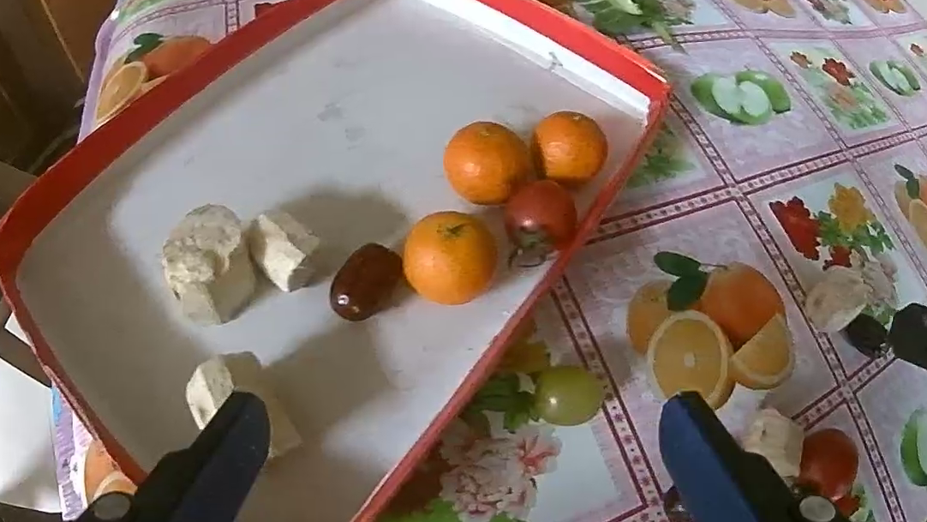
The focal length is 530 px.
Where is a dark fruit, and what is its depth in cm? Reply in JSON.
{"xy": [539, 214], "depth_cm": 20.3}
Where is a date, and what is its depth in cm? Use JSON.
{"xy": [363, 284], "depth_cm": 18.8}
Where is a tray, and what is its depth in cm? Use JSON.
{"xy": [325, 114], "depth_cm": 25.3}
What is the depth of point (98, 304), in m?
0.185
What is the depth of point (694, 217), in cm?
24.7
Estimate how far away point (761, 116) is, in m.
0.290
